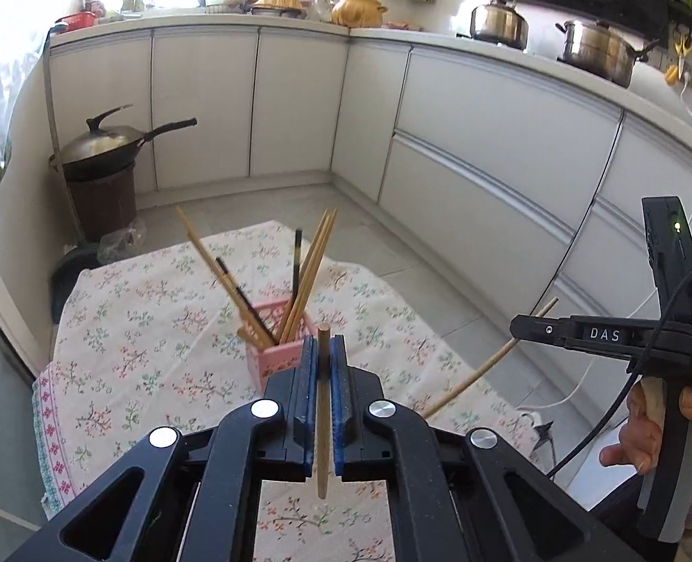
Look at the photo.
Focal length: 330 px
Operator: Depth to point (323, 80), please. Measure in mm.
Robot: 1189 mm
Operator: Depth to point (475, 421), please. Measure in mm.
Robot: 407 mm
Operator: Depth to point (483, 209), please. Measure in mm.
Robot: 868 mm
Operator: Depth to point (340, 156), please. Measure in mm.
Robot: 1416 mm
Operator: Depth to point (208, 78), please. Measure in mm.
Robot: 944 mm
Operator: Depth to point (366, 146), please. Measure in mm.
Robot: 1240 mm
